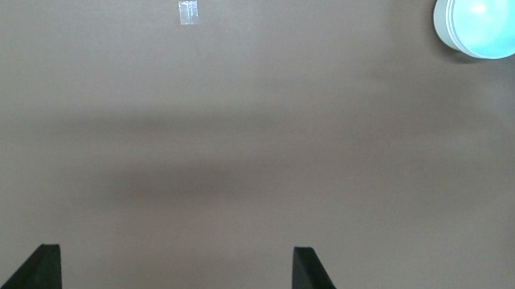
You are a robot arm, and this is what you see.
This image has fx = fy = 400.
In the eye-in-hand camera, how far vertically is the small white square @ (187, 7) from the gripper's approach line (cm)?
15.8 cm up in the tool frame.

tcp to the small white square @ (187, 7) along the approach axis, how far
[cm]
36.0 cm or so.

